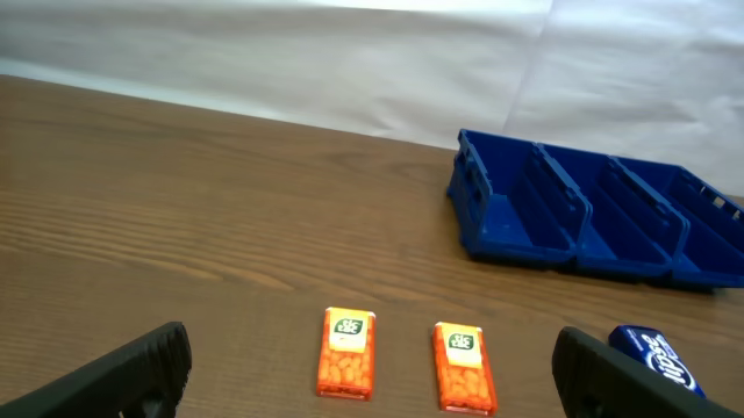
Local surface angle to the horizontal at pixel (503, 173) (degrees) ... 87°
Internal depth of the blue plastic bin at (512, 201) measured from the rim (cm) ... 8.1 cm
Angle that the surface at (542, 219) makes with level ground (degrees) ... 88°
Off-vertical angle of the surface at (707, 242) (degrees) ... 3°
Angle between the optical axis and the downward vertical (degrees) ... 56°
